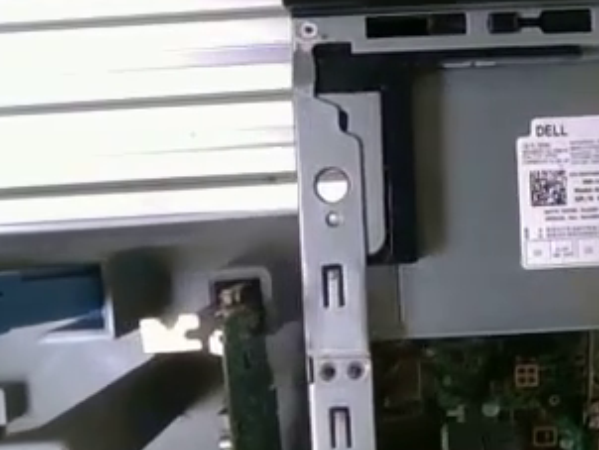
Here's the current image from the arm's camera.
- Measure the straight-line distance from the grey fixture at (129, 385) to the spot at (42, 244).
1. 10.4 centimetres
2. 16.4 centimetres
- 1. 10.4 centimetres
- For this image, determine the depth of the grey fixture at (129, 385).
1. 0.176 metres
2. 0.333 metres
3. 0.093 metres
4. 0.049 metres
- 2. 0.333 metres
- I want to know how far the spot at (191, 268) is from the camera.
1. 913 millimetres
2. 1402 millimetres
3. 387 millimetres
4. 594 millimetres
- 3. 387 millimetres
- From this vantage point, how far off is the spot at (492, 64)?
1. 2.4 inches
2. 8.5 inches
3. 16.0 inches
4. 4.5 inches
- 2. 8.5 inches
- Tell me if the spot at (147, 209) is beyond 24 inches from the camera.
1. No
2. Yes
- 1. No
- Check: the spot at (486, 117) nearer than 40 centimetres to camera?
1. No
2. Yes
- 2. Yes
